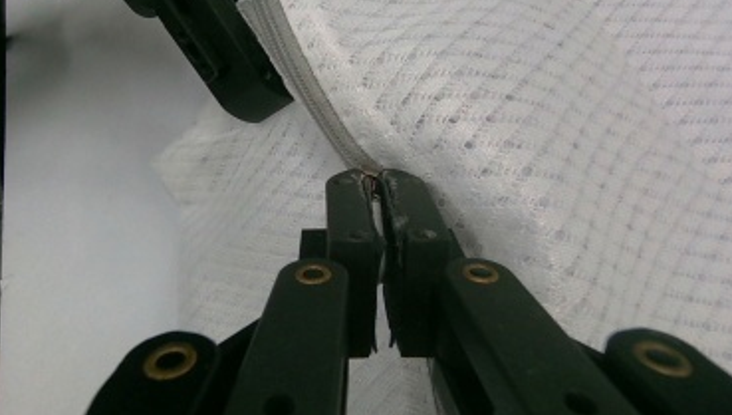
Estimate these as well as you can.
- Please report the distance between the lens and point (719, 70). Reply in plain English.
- The estimated depth of point (719, 70) from the camera is 14.0 centimetres.
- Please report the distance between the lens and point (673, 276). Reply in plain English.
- The estimated depth of point (673, 276) from the camera is 11.8 centimetres.
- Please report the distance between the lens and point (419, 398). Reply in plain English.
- The estimated depth of point (419, 398) from the camera is 10.7 centimetres.
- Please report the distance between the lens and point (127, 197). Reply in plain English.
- The estimated depth of point (127, 197) from the camera is 17.1 centimetres.
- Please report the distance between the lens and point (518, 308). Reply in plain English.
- The estimated depth of point (518, 308) from the camera is 6.2 centimetres.
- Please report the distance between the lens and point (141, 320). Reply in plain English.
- The estimated depth of point (141, 320) from the camera is 14.7 centimetres.
